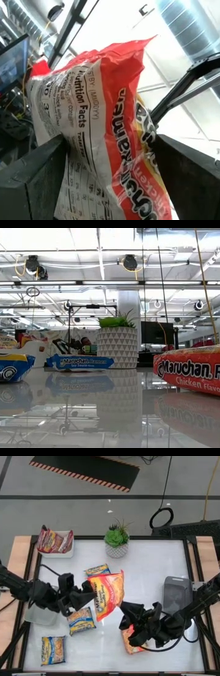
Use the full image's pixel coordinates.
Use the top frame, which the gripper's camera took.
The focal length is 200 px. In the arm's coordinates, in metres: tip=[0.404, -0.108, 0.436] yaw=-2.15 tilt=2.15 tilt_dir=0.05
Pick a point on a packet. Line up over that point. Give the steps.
Packet: pixel (98, 116)
Where the gripper would land: (87, 173)
Offset right in the image ≈ -0.012 m (measured parallel to the ground, though from here the point appears right of the landing spot)
Offset up in the image ≈ -0.022 m (measured parallel to the ground, though from here the point appears above the landing spot)
Image right, in the arm's axes = (cos(yaw), sin(yaw)) = (cos(-2.15), sin(-2.15)) = (-0.547, -0.837)
Image up, in the arm's axes = (-sin(yaw), cos(yaw)) = (0.837, -0.547)
Move = offset right × image right + offset up × image up = -0.012 × (-0.547, -0.837) + (-0.022) × (0.837, -0.547) = (-0.012, 0.022) m
Target = tip + move = (0.404, -0.108) + (-0.012, 0.022) = (0.392, -0.086) m
Distance to move = √((-0.012)² + 0.022²) = 0.025 m
Already lined up (within 0.02 m)? 0.025 ≥ 0.02, so no
